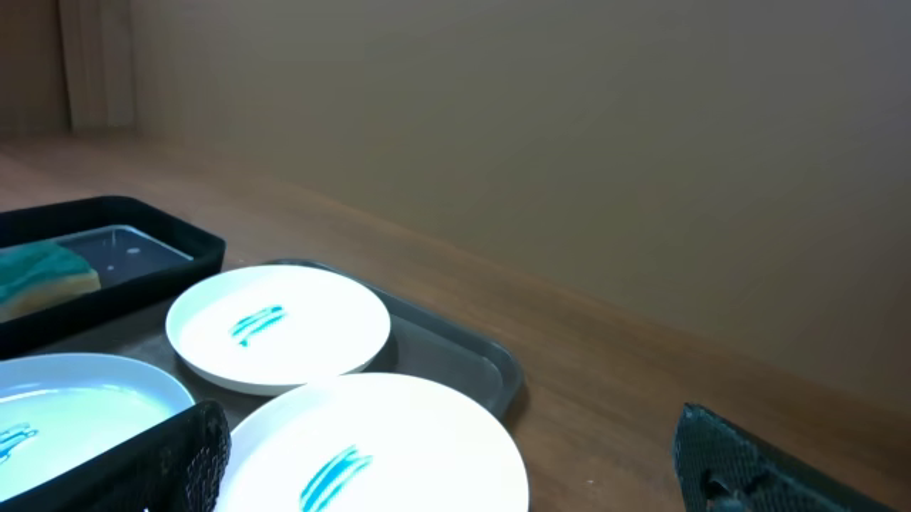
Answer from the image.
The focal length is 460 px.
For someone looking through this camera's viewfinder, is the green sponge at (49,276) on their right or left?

left

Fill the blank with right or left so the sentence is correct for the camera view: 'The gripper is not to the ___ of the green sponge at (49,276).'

left

